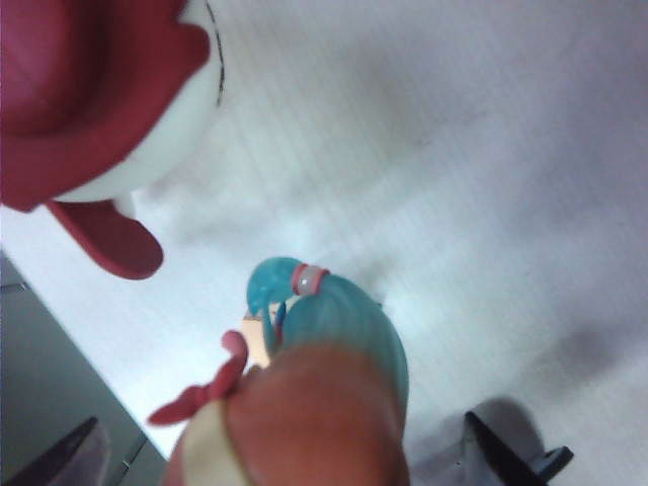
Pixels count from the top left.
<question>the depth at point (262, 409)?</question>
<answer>73 millimeters.</answer>
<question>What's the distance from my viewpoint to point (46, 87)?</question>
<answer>82 millimeters.</answer>
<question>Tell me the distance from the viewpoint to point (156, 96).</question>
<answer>90 millimeters.</answer>
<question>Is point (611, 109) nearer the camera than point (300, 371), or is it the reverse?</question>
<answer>Point (300, 371).</answer>
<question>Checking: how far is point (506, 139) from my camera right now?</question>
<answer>150 millimeters.</answer>
